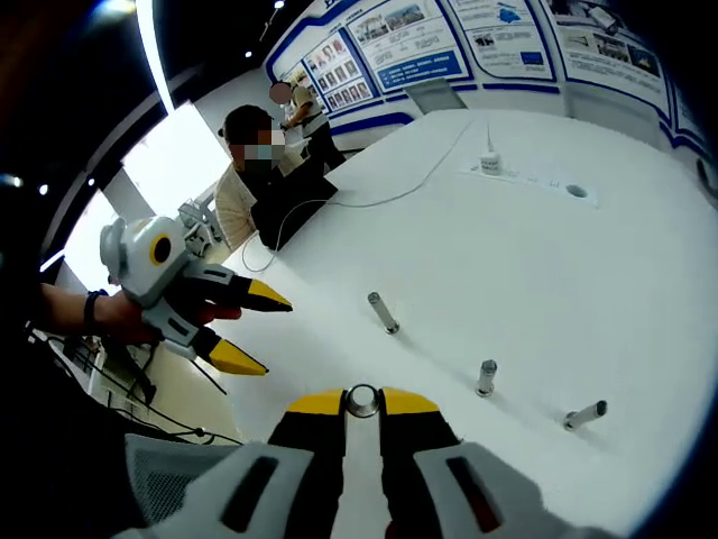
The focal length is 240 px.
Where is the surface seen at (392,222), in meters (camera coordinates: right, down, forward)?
(0.047, -0.093, 0.386)

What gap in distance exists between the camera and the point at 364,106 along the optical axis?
2476mm

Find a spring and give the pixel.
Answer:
[361,400]

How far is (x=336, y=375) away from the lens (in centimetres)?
24.1

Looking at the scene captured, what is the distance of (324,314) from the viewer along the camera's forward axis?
309 mm

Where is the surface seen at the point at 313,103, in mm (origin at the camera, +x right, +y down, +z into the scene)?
(-490, -1703, 1811)

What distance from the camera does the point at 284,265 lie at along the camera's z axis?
1.453ft

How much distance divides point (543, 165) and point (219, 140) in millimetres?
4474

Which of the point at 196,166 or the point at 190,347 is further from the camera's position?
the point at 196,166

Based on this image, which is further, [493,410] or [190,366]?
[190,366]

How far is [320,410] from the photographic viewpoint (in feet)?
0.264

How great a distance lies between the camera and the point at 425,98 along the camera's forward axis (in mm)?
1111

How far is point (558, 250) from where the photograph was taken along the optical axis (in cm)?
21.6

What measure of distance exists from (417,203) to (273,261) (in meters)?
0.314

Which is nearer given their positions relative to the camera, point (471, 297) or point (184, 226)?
point (471, 297)

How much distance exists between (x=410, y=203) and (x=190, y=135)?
4.381m

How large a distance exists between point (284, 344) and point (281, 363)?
2.9cm

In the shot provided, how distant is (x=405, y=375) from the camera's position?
212 mm
